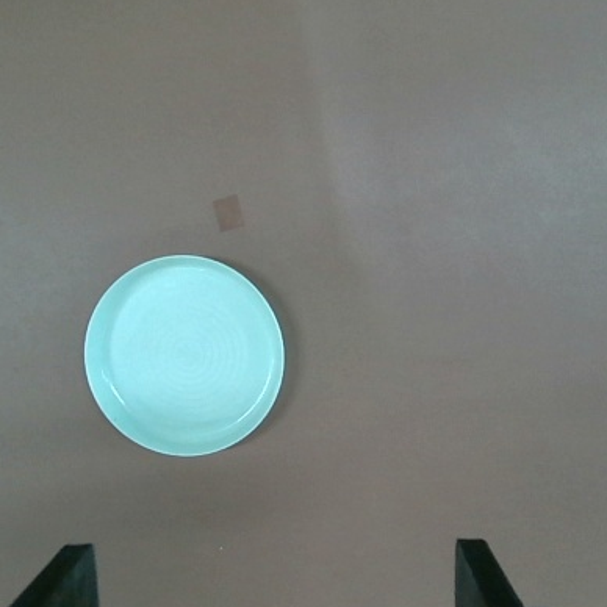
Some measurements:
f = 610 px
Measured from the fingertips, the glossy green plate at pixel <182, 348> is 42.1 cm away.
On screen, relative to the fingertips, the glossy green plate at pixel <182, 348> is higher.
